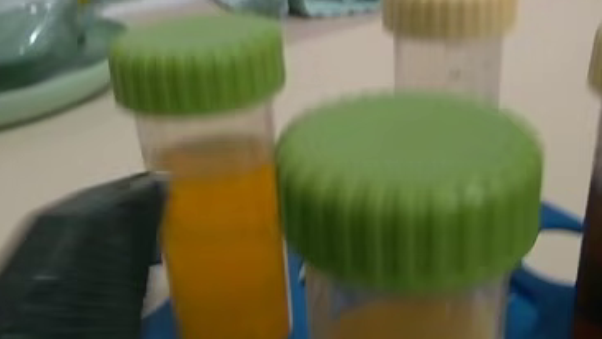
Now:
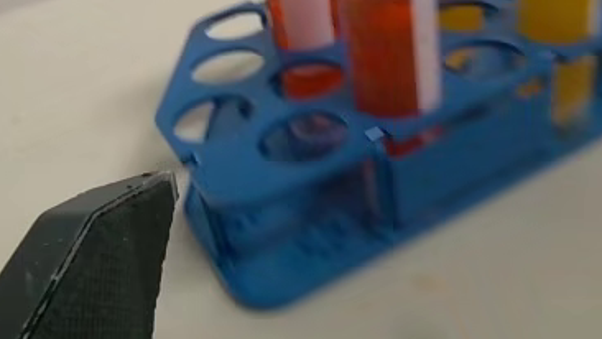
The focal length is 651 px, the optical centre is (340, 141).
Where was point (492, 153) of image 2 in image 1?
out of view
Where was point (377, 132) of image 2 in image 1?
out of view
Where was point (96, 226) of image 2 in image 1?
on the gripper
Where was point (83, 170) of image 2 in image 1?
out of view
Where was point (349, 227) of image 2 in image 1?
out of view
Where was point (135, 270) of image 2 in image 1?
on the gripper
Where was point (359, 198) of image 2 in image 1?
out of view
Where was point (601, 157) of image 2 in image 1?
out of view
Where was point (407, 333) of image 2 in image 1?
out of view
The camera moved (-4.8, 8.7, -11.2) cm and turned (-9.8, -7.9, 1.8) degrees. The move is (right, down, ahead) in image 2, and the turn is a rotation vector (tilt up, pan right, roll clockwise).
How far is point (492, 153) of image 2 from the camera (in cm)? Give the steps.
In image 1: out of view, so can't triangulate
Depth ≈ 23.0 cm
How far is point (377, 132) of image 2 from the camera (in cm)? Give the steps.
In image 1: out of view, so can't triangulate
Depth ≈ 19.8 cm
